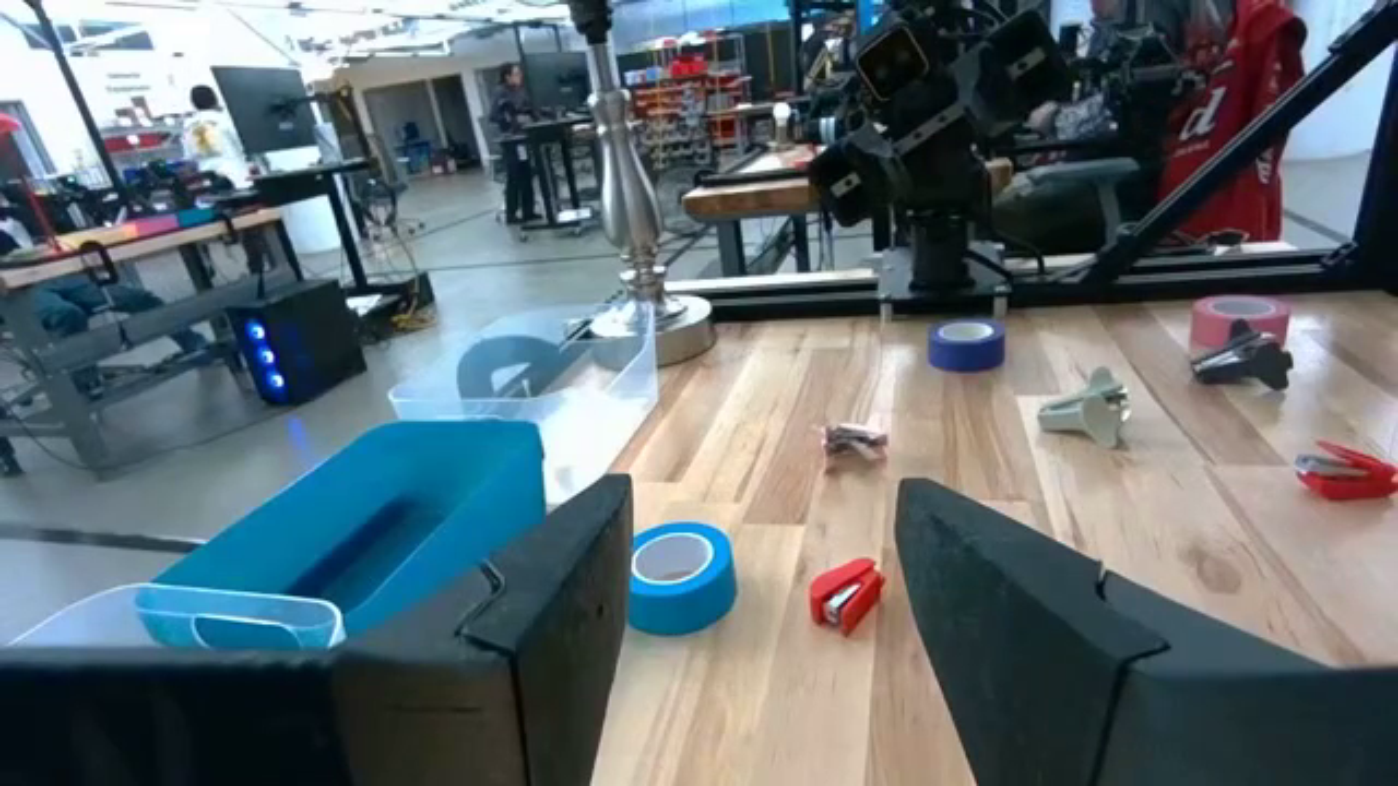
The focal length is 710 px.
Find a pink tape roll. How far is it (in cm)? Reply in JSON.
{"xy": [1219, 308], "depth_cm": 54.5}
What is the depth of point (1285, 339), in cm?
51.2
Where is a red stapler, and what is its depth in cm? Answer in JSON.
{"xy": [846, 588], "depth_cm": 34.9}
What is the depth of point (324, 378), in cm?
351.2
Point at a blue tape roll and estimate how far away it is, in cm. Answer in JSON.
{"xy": [682, 553], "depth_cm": 37.9}
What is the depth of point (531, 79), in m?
5.08
